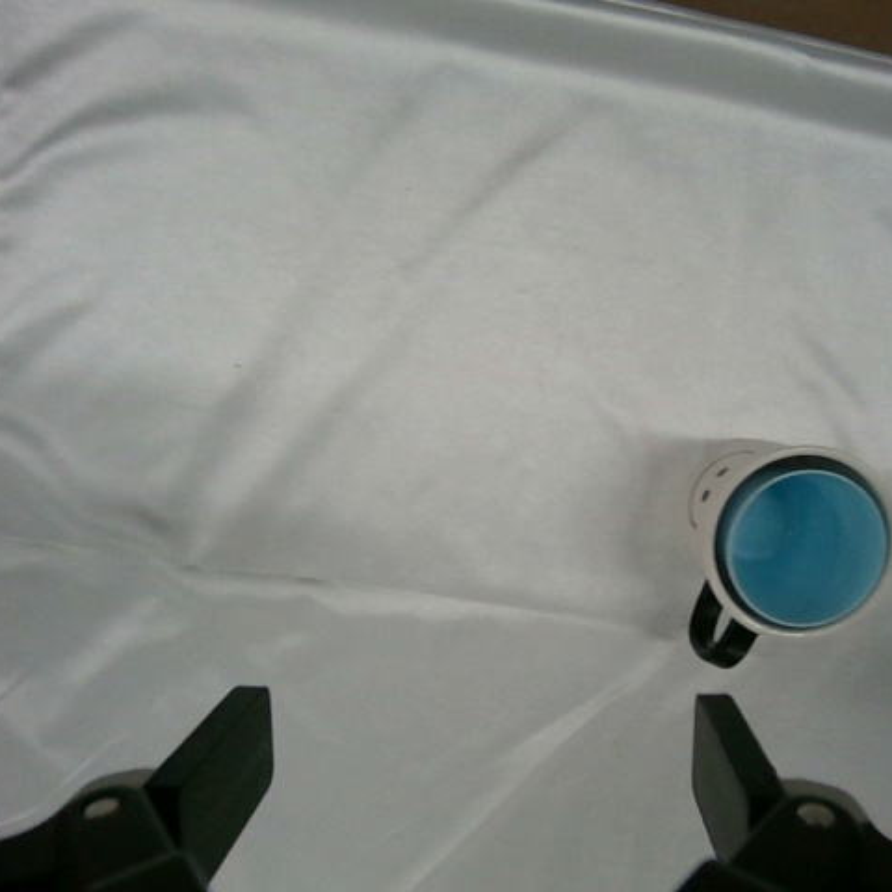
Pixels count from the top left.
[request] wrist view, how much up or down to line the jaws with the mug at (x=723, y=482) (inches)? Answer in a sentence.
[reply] Go 1.2 inches up.
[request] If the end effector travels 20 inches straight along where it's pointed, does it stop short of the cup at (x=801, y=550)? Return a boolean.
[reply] false
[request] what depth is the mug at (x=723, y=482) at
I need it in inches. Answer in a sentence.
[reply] It's 14.0 inches away.
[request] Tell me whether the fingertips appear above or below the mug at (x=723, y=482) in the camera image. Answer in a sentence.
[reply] In the camera image, the fingertips are below the mug at (x=723, y=482).
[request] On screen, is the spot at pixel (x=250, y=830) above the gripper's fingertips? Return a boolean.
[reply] False.
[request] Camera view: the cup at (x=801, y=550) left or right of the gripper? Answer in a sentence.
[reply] The answer is right.
